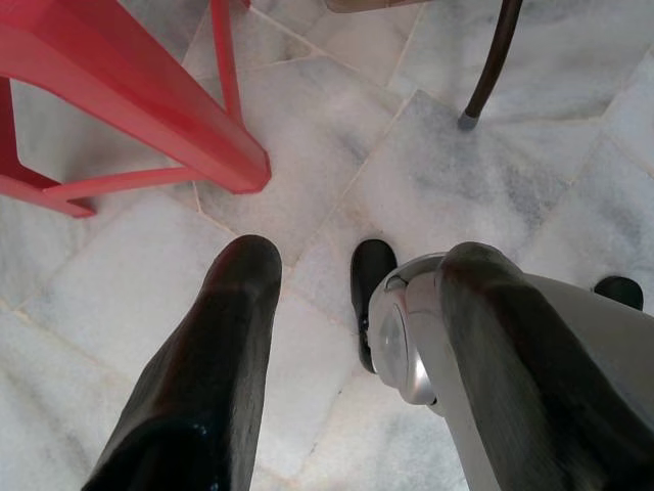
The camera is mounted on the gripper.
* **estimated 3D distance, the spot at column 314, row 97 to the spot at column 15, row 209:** 522 mm
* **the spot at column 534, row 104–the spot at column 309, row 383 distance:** 546 mm
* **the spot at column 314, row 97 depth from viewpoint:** 636 mm
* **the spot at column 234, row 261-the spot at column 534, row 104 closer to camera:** the spot at column 234, row 261
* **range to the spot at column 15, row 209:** 669 mm
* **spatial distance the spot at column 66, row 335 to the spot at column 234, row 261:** 714 mm
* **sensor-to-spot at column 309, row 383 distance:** 633 mm
